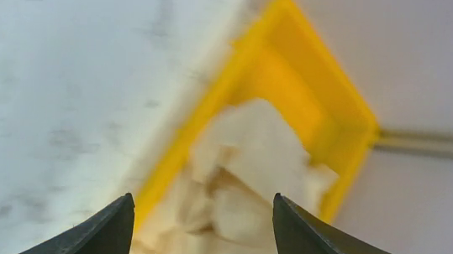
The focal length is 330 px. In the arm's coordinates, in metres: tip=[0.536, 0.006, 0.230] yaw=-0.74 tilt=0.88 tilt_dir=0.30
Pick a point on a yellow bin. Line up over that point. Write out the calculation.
Yellow bin: at (281, 64)
Spot straight below the gripper: (93, 157)
Error right in the picture: about 0.238 m
Error up in the picture: about 0.105 m
Picture right, in the arm's axes = (cos(yaw), sin(yaw)) = (cos(-0.74), sin(-0.74)) = (0.738, -0.674)
Picture up, in the arm's axes = (-sin(yaw), cos(yaw)) = (0.674, 0.738)
Move = error right * picture right + error up * picture up = 0.238 * (0.738, -0.674) + 0.105 * (0.674, 0.738) = (0.246, -0.083) m
Goal = tip + move = (0.536, 0.006) + (0.246, -0.083) = (0.782, -0.077) m
Length of the move = sqrt(0.246^2 + (-0.083)^2) = 0.260 m
Lined up before moving (within 0.02 m)? 0.260 >= 0.02, so no
